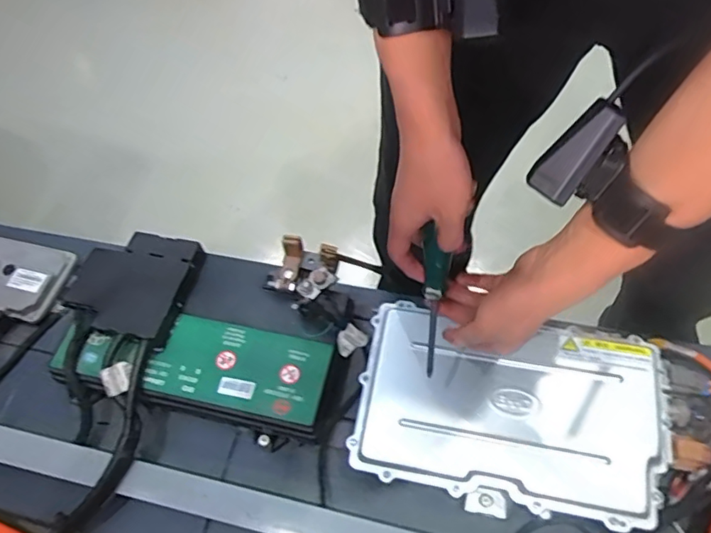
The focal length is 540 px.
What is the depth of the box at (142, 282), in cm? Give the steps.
Endpoints: (154, 234), (105, 332)
Real size ≈ 14.6 cm
Size in pixels = √((154 − 105)² + (332 − 234)²) = 110 px
Depth = focal length × real size ÷ size in pixels = 540 × 14.6 ÷ 110 = 71.7 cm
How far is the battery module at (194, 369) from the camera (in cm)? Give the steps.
Endpoints: (86, 339), (335, 397)
Real size ≈ 32.3 cm
Size in pixels = √((335 − 86)² + (397 − 339)²) = 256 px
Depth = focal length × real size ÷ size in pixels = 540 × 32.3 ÷ 256 = 68.1 cm
